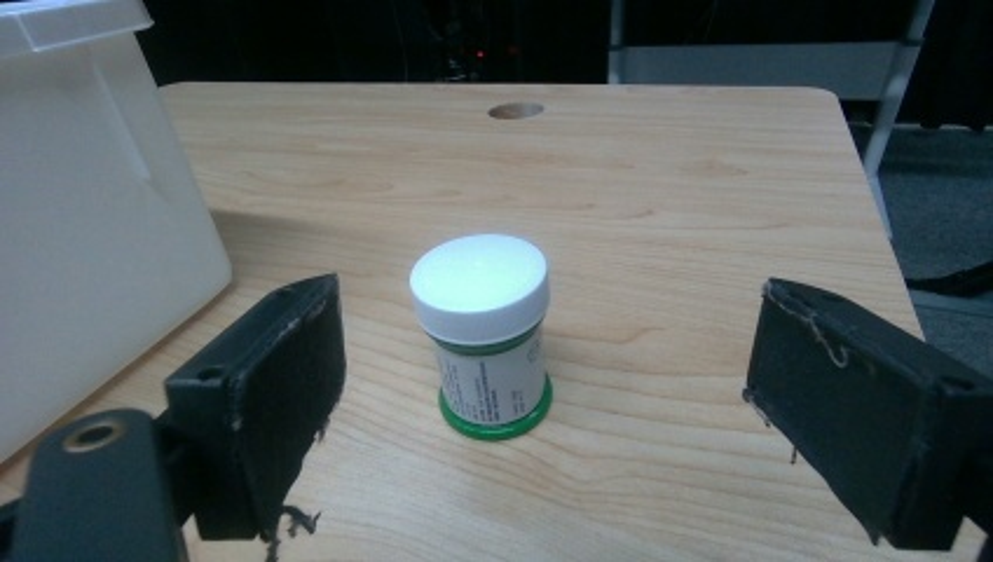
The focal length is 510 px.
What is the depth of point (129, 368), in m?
0.208
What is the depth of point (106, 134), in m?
0.181
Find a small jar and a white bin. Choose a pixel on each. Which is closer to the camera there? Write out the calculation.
Small jar: at (481, 275), depth ≈ 14.5 cm
White bin: at (115, 263), depth ≈ 19.3 cm
Comparison: 14.5 < 19.3
Answer: small jar
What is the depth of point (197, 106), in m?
0.575
